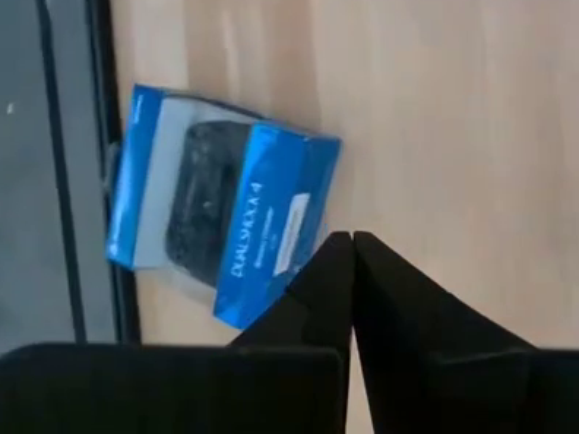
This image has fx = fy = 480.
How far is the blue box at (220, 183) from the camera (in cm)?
43.7
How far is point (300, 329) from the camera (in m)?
0.06
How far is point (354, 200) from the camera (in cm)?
41.3
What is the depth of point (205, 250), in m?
0.42
